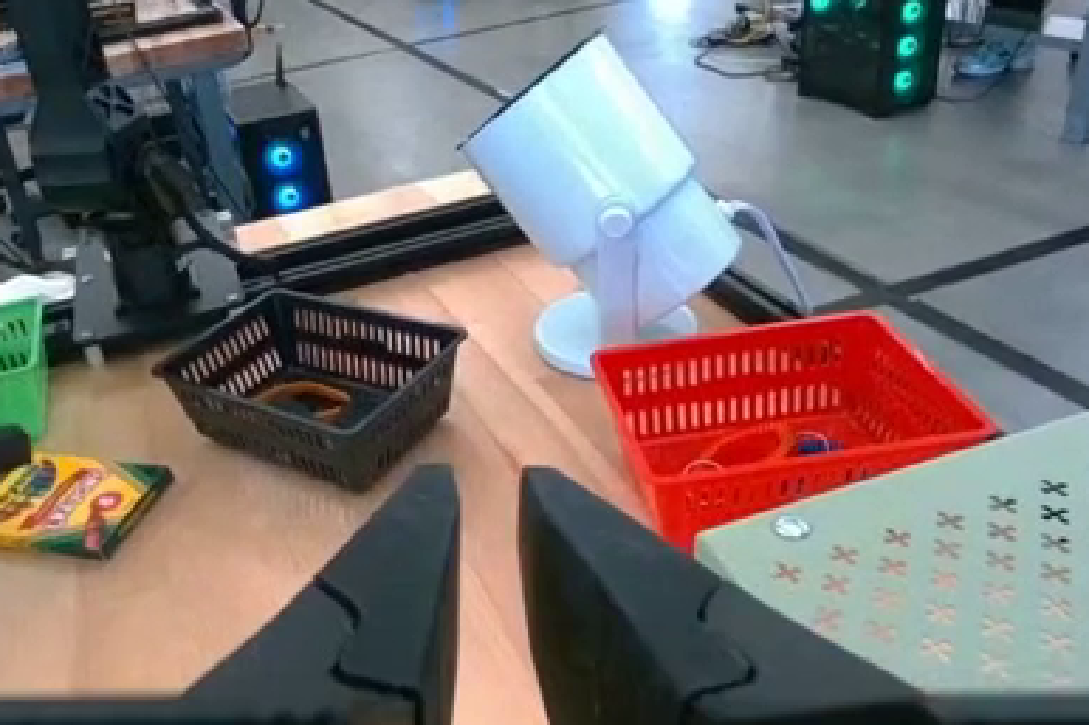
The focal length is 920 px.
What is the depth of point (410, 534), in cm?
8.3
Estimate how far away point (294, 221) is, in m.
0.839
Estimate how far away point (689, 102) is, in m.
3.710
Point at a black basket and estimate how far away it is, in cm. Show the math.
Position in the image: (297, 339)
Endpoints: (170, 357), (440, 416)
Apparent size = √((440 − 170)² + (416 − 357)²) = 276 px
True size ≈ 16.6 cm
Distance from the camera = focal length × true size ÷ apparent size = 920 × 16.6 ÷ 276 = 55.3 cm
